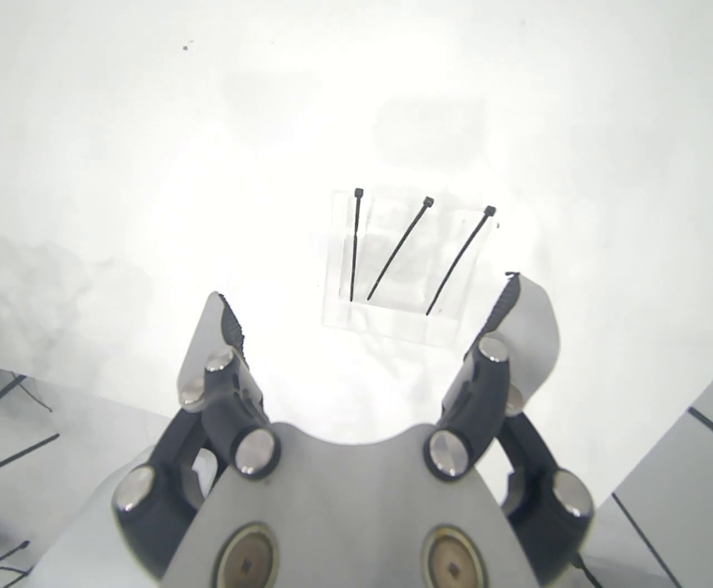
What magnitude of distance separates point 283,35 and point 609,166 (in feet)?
0.73

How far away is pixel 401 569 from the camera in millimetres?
43

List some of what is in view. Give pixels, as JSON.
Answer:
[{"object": "clear plate", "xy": [389, 319]}]

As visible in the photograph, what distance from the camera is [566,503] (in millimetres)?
63

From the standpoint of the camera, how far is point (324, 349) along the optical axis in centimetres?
23.7

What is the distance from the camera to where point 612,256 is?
0.17 m

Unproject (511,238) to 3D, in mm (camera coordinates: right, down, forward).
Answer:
(100, -27, 179)

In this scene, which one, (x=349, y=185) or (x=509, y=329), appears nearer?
(x=509, y=329)

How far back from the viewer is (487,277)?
0.19 metres

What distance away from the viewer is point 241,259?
217 mm

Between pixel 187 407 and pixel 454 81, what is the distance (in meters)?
0.21

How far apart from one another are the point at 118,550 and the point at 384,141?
1.859ft

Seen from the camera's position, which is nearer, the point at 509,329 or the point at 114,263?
the point at 509,329

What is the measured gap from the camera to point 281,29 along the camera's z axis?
0.15 m

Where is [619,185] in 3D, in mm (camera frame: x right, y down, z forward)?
(159, -59, 161)

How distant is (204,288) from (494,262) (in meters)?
0.26

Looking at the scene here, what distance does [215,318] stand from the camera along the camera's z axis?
0.10 meters

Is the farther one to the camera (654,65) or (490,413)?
(654,65)
